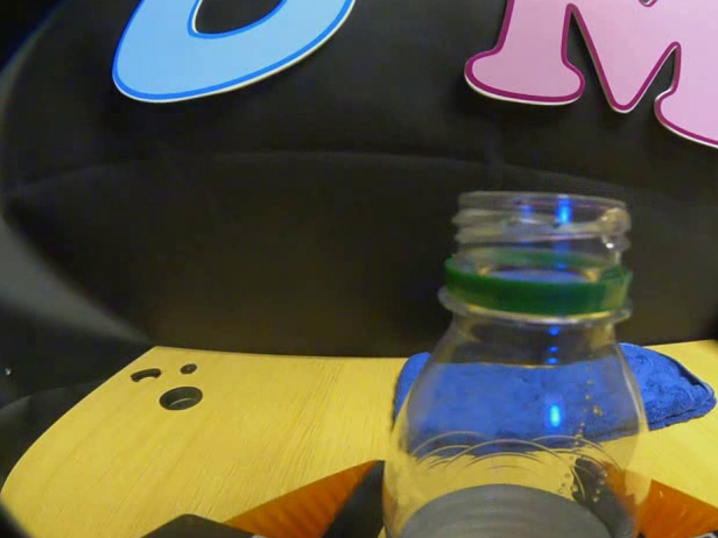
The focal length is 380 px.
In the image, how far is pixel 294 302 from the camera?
412 millimetres

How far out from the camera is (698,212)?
0.986 feet

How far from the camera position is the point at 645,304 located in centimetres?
35.9

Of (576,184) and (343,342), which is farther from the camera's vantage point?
(343,342)

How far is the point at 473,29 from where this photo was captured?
267 mm

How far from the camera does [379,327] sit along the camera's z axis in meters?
0.413

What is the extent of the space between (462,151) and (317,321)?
0.251 meters

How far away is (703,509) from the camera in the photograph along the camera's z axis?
0.056 metres

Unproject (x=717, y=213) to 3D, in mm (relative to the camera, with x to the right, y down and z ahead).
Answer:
(415, -92, 296)

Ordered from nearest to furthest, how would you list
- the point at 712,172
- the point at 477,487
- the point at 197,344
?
the point at 477,487
the point at 712,172
the point at 197,344

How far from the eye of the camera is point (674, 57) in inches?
8.95

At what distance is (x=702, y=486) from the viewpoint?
14.8 centimetres

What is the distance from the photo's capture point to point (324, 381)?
15.27 inches

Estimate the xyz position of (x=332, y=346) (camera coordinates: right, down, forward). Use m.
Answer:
(-0.034, 0.100, 0.433)

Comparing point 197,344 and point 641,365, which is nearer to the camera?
point 641,365

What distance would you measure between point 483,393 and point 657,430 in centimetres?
31.0

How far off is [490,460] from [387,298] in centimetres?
31.6

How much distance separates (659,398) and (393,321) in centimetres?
29.2

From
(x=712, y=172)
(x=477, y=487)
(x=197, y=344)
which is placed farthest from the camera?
(x=197, y=344)

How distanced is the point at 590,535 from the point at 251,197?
0.382m

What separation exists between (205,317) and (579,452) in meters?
0.443

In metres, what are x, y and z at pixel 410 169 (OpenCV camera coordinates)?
(0.043, -0.104, 0.335)
